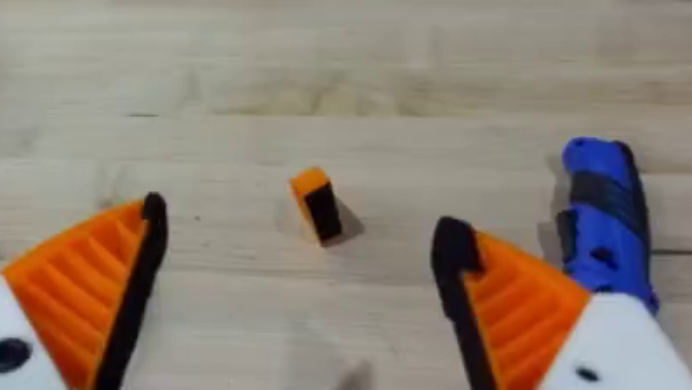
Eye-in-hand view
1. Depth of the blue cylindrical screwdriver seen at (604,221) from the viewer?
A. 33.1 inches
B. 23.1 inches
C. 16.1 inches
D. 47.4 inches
C
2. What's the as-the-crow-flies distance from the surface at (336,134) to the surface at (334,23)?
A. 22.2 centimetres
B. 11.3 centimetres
B
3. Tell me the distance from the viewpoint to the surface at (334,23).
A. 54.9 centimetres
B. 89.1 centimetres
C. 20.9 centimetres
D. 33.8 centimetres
A
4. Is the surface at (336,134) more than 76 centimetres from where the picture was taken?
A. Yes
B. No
B
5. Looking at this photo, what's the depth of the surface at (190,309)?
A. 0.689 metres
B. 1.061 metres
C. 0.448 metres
C
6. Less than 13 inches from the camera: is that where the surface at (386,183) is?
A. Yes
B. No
B
